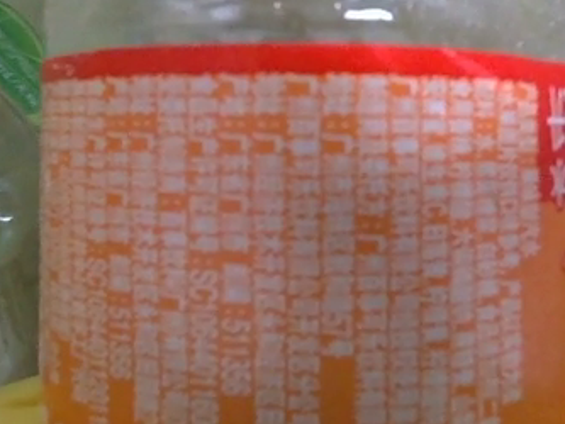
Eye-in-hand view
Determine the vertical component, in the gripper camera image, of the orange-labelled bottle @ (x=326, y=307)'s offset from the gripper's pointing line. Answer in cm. 3.6 up
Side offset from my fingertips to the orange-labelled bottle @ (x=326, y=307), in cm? 0.1 to the left
